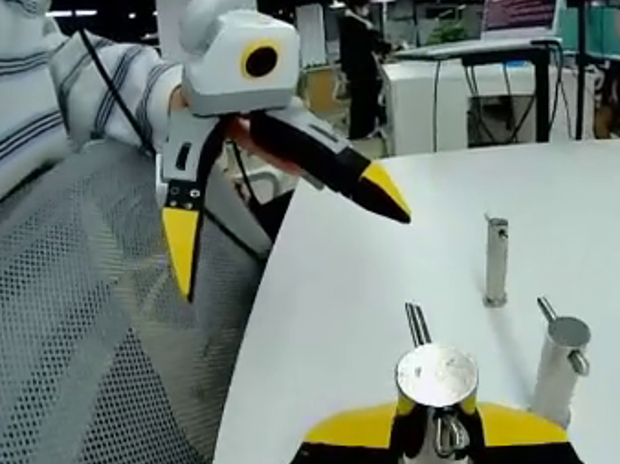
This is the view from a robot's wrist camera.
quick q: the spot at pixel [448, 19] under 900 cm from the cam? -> Yes
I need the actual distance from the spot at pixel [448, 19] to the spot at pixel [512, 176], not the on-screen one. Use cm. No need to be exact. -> 511
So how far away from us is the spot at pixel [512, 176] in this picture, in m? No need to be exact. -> 0.44
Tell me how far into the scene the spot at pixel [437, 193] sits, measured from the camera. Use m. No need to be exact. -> 0.44
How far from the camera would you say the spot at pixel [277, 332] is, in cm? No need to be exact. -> 27
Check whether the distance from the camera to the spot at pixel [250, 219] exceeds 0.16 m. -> Yes
